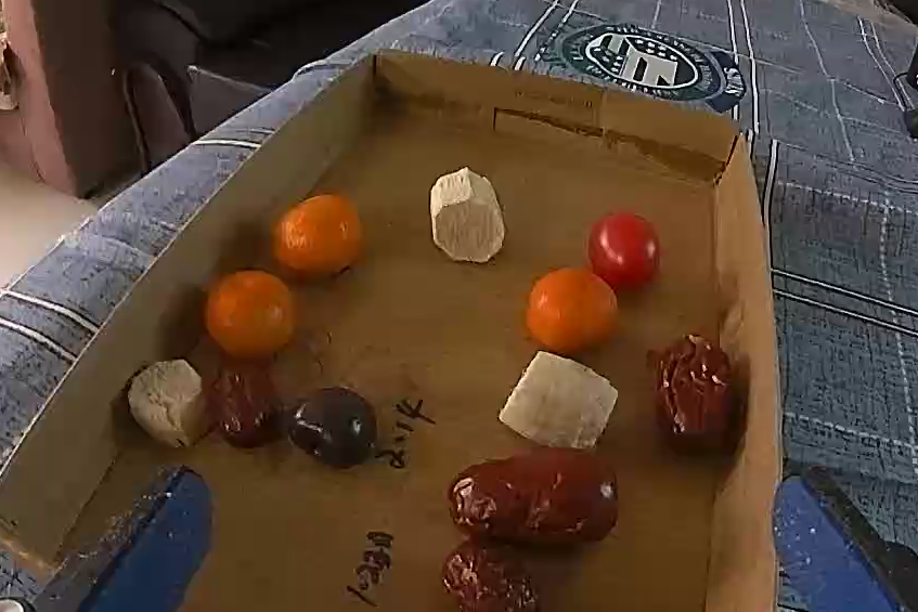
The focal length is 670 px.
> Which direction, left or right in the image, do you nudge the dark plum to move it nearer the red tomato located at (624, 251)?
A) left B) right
B
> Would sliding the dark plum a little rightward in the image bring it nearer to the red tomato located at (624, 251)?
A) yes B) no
A
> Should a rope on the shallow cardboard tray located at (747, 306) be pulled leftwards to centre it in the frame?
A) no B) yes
B
